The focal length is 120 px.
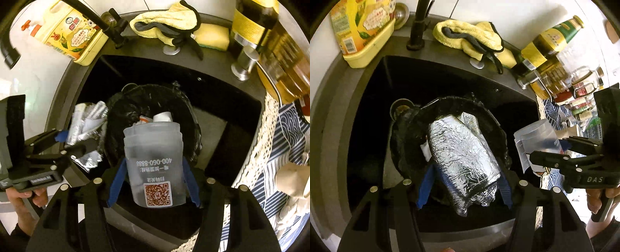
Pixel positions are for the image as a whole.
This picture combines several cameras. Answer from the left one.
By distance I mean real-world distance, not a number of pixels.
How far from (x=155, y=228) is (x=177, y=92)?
0.943 feet

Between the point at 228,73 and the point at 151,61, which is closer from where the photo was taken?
the point at 228,73

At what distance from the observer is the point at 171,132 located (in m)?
0.096

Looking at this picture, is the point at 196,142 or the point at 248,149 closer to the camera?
the point at 248,149

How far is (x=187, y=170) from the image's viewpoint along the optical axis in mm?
96

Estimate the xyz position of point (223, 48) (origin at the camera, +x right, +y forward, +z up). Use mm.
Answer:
(132, 156, 152)

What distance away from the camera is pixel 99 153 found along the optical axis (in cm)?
15.4

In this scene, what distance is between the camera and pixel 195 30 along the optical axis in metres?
0.151

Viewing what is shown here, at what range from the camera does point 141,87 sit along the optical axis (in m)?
0.276

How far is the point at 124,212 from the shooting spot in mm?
197

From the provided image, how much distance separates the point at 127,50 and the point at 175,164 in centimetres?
27.1

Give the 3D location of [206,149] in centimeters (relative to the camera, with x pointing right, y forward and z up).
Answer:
(15.8, 32.9, -6.1)

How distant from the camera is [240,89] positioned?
0.154m

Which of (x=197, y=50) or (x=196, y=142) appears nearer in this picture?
(x=197, y=50)

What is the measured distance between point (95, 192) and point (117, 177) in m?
0.023

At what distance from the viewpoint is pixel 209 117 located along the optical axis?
33.4 centimetres

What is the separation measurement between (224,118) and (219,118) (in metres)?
0.017

